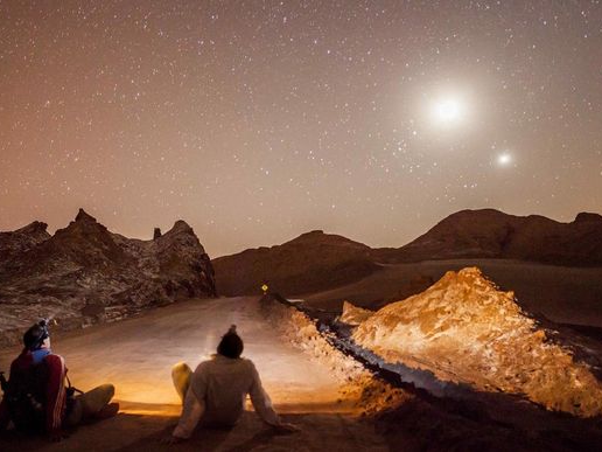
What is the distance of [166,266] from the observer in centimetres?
5431

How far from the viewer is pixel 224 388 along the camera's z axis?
5627 mm

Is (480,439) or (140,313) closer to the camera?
(480,439)

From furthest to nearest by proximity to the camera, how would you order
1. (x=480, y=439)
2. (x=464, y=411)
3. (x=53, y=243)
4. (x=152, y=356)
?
(x=53, y=243) → (x=152, y=356) → (x=464, y=411) → (x=480, y=439)

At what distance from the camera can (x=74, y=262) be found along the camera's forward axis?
42531 millimetres

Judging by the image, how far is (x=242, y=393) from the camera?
5688 millimetres

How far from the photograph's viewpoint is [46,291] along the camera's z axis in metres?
33.7

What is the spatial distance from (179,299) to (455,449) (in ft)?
146

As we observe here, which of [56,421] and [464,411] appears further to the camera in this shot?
[464,411]

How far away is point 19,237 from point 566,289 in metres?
58.8

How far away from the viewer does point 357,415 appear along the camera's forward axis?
7097 millimetres

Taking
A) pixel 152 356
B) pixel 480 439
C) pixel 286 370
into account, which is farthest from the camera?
pixel 152 356

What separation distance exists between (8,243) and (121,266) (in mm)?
10184

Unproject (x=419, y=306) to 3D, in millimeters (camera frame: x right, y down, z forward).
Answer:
(4156, 2854, 18570)

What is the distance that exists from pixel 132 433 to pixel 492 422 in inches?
237

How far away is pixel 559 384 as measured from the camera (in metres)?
10.8

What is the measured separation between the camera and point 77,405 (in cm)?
606

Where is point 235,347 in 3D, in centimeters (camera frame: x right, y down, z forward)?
(-73, 133, 560)

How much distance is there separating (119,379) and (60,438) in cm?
526

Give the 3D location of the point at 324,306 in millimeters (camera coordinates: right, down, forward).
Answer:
(2703, 9379, 60187)

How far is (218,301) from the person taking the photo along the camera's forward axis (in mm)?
41204

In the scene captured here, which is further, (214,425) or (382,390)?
(382,390)

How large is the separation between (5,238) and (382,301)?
3791cm
